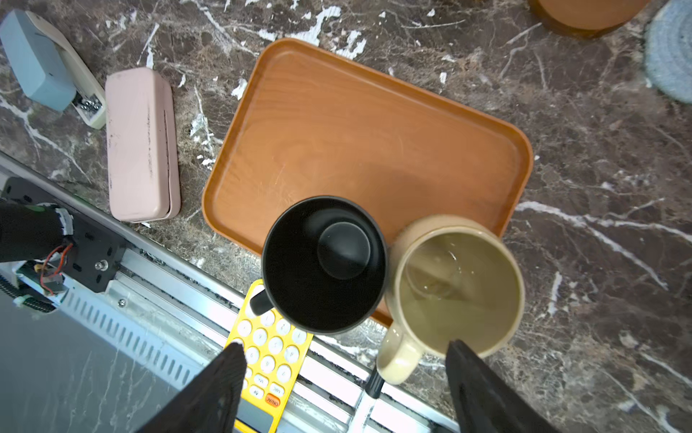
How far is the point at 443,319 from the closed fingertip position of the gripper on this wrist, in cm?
14.6

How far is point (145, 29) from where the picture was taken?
12.43 inches

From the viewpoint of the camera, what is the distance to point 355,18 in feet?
0.903

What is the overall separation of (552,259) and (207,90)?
0.421m

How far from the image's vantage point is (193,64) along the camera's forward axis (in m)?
0.304

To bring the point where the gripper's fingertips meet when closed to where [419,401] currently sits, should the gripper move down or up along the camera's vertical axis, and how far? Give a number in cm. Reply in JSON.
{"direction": "down", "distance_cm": 12.9}

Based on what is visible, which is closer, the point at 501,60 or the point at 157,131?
the point at 501,60

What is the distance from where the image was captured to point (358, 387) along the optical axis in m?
0.261

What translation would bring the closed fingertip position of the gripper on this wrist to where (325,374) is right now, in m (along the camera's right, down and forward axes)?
(-0.019, 0.111, 0.172)

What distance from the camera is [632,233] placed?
0.229 metres

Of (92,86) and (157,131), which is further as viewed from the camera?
(92,86)

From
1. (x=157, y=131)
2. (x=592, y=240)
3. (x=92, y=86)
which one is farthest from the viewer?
(x=92, y=86)

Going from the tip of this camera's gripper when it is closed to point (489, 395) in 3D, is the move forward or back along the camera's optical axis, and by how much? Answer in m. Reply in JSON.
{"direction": "back", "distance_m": 0.028}

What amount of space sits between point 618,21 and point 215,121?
424mm

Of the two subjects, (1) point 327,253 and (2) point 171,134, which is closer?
(1) point 327,253

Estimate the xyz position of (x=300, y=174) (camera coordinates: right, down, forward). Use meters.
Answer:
(-0.049, -0.045, 0.275)

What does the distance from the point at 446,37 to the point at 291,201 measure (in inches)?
9.31

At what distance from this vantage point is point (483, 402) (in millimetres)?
69

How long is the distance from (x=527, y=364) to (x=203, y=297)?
35.7 cm

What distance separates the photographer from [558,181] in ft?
0.786

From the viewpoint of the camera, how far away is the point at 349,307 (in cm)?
19.2

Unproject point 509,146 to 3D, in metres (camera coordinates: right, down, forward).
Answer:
(0.165, -0.066, 0.243)

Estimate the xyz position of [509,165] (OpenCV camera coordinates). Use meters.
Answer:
(0.165, -0.049, 0.243)

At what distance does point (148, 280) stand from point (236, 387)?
298 millimetres

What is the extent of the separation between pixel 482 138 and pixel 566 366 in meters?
0.223

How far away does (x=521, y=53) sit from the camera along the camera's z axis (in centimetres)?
24.8

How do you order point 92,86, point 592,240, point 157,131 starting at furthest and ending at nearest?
point 92,86 → point 157,131 → point 592,240
